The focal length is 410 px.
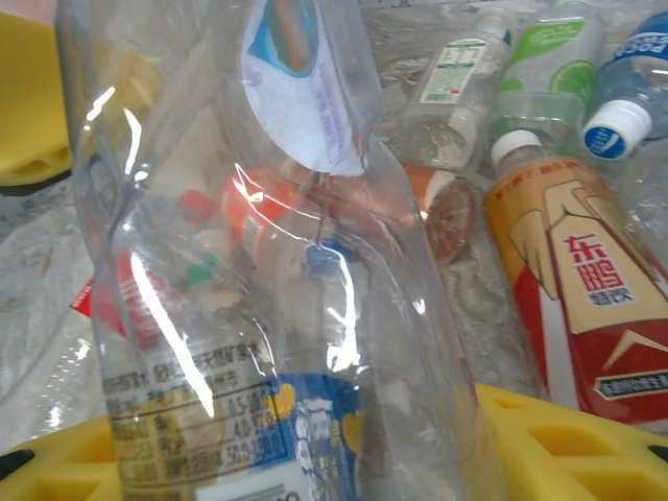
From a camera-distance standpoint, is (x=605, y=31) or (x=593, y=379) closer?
(x=593, y=379)

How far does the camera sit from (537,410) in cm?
7.4

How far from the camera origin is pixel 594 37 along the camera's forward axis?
0.890 feet

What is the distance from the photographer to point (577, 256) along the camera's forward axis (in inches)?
7.12

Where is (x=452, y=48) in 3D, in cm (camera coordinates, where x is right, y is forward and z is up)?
(8.8, 30.6, 15.3)

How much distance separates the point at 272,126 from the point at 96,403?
30.8 centimetres

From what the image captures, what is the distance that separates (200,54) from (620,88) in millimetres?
263

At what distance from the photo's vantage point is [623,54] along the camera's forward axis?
0.248 metres

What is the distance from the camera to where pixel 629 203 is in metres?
0.212

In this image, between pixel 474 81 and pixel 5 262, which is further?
pixel 5 262

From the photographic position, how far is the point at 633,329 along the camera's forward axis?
0.157m

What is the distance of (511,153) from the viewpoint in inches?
9.87

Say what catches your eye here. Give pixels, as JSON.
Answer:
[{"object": "clear bottle", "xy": [261, 271]}]

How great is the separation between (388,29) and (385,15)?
3.7cm

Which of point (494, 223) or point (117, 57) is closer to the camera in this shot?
point (117, 57)

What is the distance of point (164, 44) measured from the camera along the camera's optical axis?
0.099 metres

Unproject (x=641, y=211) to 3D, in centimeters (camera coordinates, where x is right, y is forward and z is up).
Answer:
(15.9, 20.9, 2.1)

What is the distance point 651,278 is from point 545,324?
46 mm
